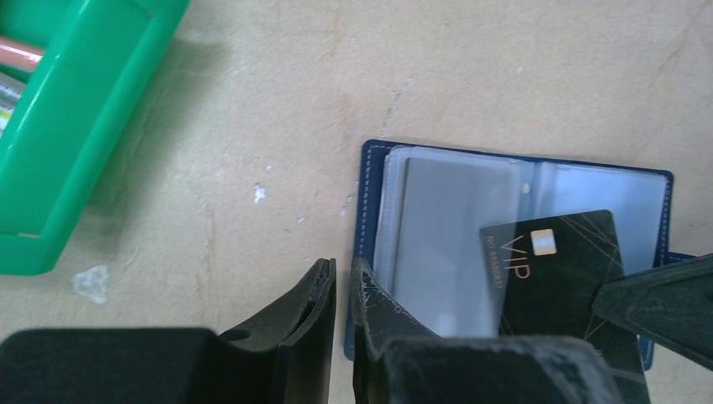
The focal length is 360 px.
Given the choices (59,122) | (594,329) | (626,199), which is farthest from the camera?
(626,199)

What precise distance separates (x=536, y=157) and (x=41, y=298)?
0.784ft

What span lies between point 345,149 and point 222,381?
139mm

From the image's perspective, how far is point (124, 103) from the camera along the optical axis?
13.1 cm

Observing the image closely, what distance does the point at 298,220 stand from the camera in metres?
0.169

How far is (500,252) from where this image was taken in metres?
0.164

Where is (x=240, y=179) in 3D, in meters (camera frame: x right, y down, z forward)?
(-0.056, -0.012, 0.166)

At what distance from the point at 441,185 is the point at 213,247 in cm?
10.9

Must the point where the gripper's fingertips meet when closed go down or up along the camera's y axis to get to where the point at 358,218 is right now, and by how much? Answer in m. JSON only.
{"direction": "up", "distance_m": 0.019}

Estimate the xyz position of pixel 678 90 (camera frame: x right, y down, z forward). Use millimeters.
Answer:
(163, -59, 185)

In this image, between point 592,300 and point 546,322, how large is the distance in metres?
0.021

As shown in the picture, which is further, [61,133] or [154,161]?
[154,161]

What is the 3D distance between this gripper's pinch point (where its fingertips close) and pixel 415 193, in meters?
0.048

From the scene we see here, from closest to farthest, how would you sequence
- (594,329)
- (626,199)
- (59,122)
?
(59,122), (594,329), (626,199)

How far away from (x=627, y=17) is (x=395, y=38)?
0.120 metres

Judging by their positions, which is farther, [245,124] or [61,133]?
[245,124]

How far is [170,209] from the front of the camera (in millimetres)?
163

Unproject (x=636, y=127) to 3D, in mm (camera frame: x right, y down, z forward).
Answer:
(141, -40, 184)

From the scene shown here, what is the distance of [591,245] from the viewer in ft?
0.494

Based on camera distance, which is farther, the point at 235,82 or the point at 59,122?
the point at 235,82

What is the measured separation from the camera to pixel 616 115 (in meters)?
0.182

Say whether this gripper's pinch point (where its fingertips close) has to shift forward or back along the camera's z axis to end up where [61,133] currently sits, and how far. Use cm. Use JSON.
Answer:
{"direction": "back", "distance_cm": 2.6}

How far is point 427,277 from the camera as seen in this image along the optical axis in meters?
0.168

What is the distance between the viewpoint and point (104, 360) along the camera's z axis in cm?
3.1

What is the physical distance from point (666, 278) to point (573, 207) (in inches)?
1.91

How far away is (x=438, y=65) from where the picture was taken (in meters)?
0.172

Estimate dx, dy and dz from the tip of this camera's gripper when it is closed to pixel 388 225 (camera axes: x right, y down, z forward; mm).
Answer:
(20, -16, 19)
